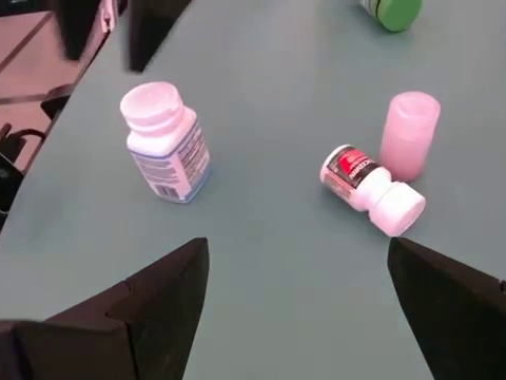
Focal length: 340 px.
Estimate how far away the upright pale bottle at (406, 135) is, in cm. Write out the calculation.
Real span ≈ 3.3 cm
Edge pixels: (384, 129), (431, 142)
Span in pixels = √((431 - 384)² + (142 - 129)²) = 49 px
Depth = focal length × real span / span in pixels = 340 × 3.3 / 49 = 22.9 cm
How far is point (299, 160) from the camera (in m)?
0.286
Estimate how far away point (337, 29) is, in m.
0.409
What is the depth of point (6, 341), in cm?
3.5
